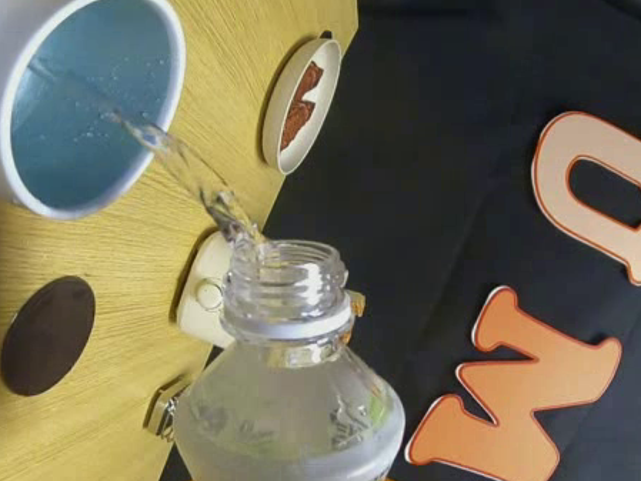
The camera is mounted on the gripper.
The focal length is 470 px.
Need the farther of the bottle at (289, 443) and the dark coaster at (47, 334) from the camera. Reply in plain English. The dark coaster, I'd say.
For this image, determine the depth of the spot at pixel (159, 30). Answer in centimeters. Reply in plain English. The spot at pixel (159, 30) sits about 13.1 centimetres away.
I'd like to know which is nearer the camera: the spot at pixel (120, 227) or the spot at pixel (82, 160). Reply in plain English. Closer: the spot at pixel (82, 160)
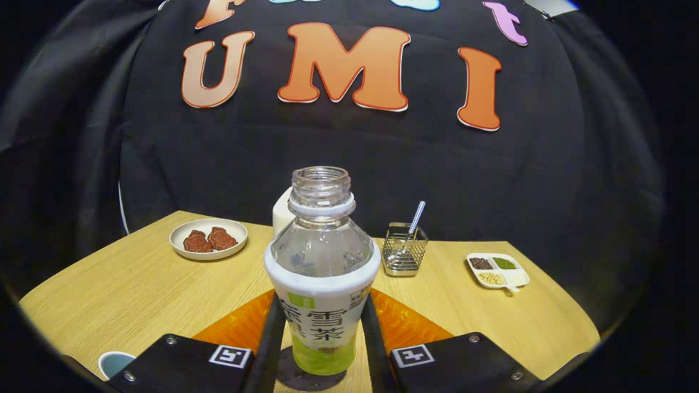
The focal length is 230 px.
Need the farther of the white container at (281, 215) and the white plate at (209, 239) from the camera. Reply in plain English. The white plate, I'd say.
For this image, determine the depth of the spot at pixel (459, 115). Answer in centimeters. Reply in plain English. The spot at pixel (459, 115) sits about 58.5 centimetres away.
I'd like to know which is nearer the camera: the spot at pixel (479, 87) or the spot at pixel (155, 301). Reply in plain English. Closer: the spot at pixel (155, 301)
